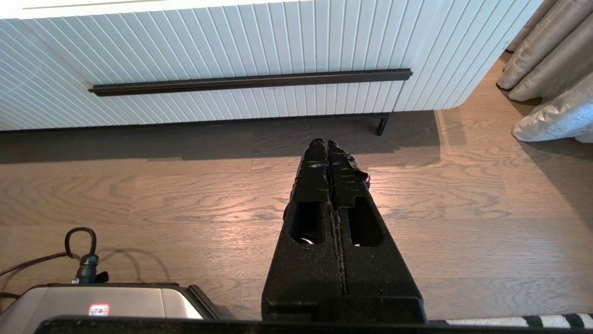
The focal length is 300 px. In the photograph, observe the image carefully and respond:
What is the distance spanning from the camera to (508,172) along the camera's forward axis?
71.0 centimetres

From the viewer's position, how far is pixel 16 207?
77.7 centimetres

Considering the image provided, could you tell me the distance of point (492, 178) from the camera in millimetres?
709

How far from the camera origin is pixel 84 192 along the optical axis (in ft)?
2.557

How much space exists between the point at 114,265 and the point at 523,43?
1.109 meters

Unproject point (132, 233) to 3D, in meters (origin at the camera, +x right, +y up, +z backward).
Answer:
(-0.411, -0.160, -0.733)

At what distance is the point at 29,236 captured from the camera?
745 mm

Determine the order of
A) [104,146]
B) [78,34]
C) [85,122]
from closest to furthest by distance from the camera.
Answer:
[78,34] < [85,122] < [104,146]

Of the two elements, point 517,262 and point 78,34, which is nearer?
point 78,34

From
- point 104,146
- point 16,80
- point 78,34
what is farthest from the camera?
point 104,146

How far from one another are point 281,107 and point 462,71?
0.356m

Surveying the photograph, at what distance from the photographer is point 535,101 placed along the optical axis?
2.527 feet

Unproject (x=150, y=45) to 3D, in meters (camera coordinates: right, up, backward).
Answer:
(-0.239, 0.199, -0.478)

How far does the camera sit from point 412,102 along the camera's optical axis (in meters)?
0.629

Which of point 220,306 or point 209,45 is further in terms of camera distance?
point 220,306

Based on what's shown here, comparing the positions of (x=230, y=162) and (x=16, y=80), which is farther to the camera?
(x=230, y=162)

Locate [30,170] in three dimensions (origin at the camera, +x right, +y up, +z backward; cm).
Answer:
(-73.6, -0.6, -81.3)

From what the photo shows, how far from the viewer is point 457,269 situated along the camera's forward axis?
64.1 cm

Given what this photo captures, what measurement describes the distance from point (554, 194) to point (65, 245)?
114.8 cm

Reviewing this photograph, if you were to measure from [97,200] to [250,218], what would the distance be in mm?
409

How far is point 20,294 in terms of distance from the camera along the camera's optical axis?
2.270 ft

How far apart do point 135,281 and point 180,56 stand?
522 millimetres

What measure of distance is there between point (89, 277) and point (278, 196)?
40.4 cm
